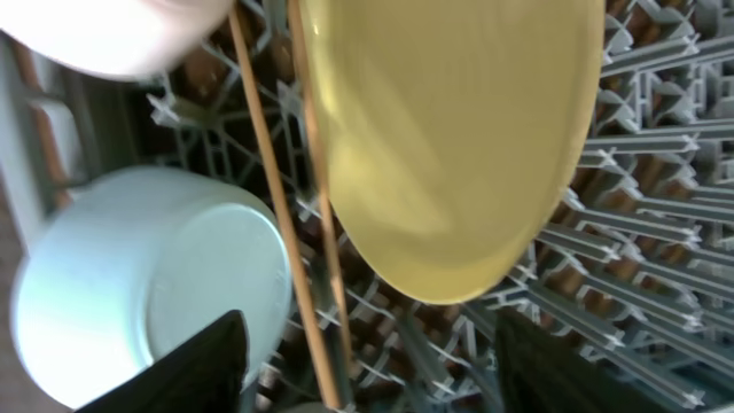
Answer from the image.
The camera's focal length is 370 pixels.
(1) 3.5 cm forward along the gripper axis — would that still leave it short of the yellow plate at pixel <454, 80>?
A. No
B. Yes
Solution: B. Yes
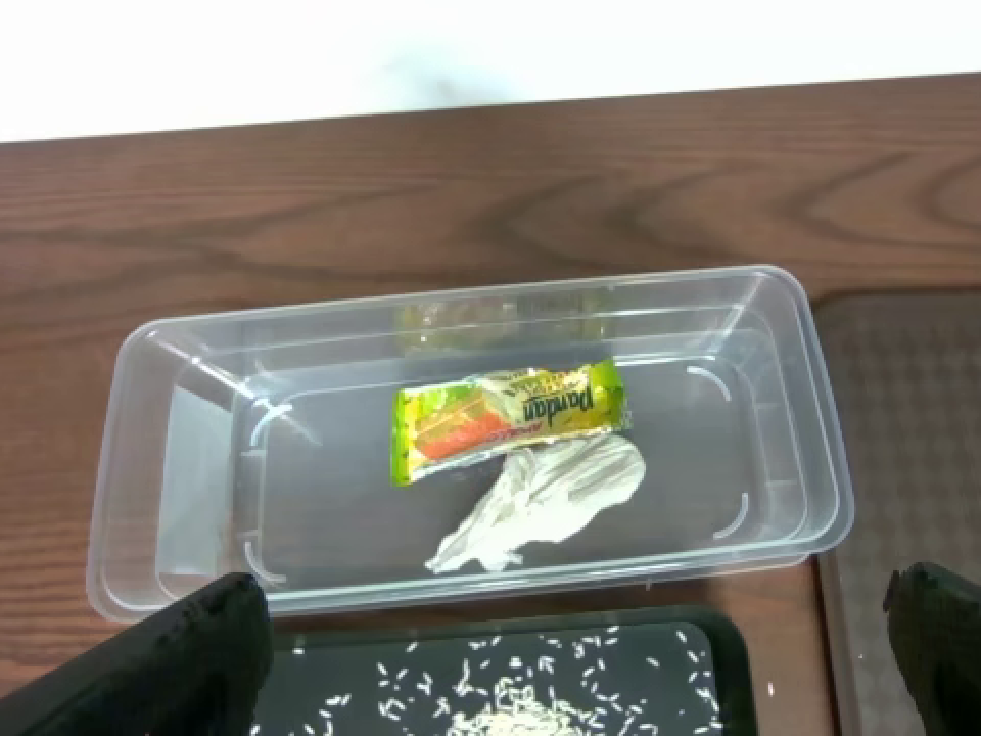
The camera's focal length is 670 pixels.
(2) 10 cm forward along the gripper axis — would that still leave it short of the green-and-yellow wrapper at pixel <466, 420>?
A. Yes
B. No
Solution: A. Yes
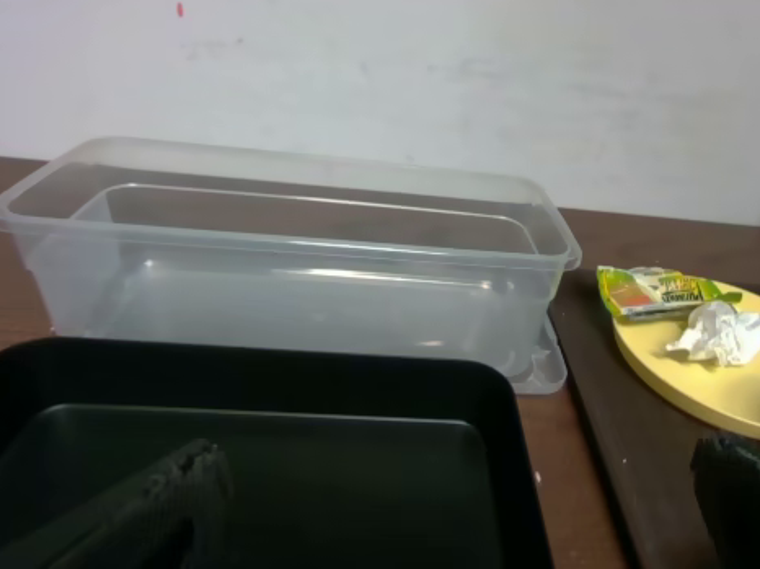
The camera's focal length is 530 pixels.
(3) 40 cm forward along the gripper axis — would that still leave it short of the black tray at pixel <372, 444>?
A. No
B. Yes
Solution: A. No
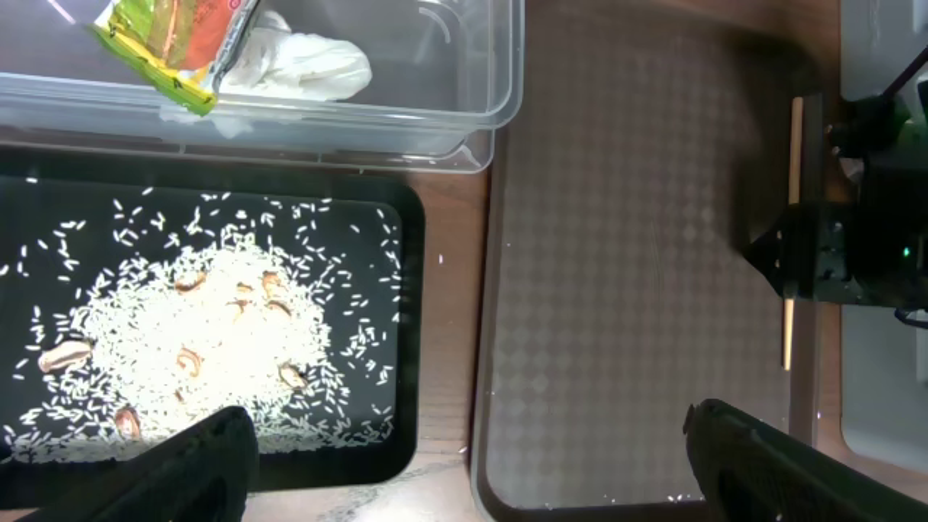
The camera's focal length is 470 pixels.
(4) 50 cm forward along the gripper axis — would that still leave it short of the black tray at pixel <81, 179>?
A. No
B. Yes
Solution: A. No
